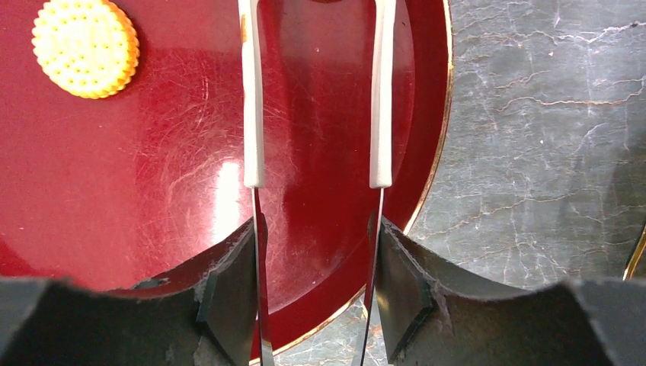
From the camera, how far is the surface at [426, 20], in millimetres?
=> about 148 millimetres
What's the range from the camera to the surface at [141, 16], in millimetres?
=> about 165 millimetres
Let me know the depth of the surface at [538, 134]. [millimetres]
=> about 170 millimetres
Is the surface at [201, 327] nearer to the camera than the surface at [110, 173], or the other way round?
=> the surface at [201, 327]
What's the depth of the surface at [82, 209] in this frame, in millimetres?
=> about 182 millimetres
Tell me how far into the scene the surface at [356, 94] sits, measured from the camera. [millimetres]
=> about 167 millimetres
